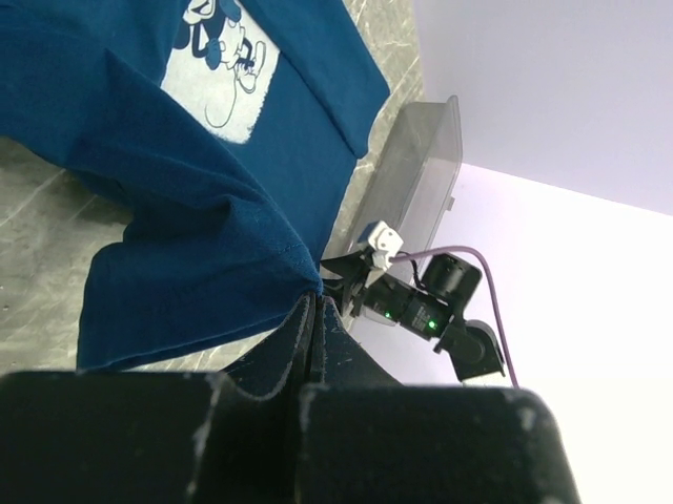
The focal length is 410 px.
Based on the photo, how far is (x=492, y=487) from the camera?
0.03 meters

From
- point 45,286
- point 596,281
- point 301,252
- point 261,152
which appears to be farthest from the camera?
point 596,281

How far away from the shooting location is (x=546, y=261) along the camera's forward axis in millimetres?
913

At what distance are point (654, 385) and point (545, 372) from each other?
0.627 ft

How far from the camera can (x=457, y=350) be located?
52.5 centimetres

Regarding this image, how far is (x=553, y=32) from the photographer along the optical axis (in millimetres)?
580

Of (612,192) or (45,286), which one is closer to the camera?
(45,286)

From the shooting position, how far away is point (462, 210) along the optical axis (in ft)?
3.30

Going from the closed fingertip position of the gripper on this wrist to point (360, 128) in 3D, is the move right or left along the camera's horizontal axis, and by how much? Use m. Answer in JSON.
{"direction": "right", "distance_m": 0.043}

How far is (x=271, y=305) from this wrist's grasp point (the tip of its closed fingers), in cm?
3.3

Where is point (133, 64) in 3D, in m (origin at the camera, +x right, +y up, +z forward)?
(-0.136, 0.128, 0.274)

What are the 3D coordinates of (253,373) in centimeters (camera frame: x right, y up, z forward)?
(-1.5, -2.3, 7.8)

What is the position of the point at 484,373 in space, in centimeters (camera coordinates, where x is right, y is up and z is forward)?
(19.1, -15.2, 52.5)

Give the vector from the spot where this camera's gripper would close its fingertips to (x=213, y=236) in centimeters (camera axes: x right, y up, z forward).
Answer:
(-4.9, 2.6, 3.6)

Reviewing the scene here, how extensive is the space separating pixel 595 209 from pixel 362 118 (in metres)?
0.64

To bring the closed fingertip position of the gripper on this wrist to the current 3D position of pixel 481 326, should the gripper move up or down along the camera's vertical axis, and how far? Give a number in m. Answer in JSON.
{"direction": "down", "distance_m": 0.077}

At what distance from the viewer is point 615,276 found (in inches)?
33.94

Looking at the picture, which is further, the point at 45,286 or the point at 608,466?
the point at 608,466

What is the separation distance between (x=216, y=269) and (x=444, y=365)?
814 mm

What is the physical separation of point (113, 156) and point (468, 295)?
44.5 cm

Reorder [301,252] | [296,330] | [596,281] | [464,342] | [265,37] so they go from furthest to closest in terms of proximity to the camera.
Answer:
[596,281] > [464,342] > [265,37] > [301,252] > [296,330]

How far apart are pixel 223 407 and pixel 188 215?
177 mm

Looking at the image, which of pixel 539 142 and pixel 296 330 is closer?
pixel 296 330

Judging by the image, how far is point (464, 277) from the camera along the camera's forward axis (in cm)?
53.3

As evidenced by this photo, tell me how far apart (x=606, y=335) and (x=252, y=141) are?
0.81 metres

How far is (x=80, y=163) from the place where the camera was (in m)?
0.22

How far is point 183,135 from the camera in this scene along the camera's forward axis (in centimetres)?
20.3
